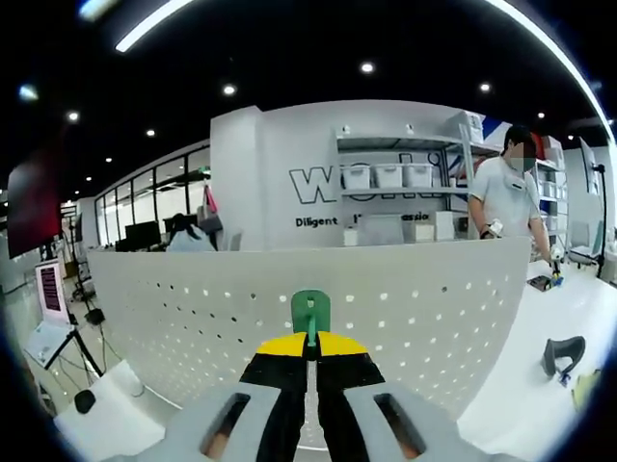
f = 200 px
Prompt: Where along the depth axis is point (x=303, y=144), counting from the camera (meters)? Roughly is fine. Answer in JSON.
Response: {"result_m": 2.5}

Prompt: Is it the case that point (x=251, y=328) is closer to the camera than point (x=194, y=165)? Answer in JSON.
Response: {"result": true}

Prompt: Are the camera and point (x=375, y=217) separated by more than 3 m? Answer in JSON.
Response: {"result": false}

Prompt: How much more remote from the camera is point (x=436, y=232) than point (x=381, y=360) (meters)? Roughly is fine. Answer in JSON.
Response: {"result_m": 1.8}

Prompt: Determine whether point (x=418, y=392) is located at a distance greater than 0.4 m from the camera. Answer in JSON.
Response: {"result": false}

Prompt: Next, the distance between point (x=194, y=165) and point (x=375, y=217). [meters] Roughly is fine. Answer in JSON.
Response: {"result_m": 3.3}

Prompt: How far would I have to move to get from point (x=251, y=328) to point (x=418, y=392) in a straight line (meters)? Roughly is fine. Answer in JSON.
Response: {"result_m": 0.2}

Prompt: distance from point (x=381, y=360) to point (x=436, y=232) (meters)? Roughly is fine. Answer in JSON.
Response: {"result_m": 2.2}

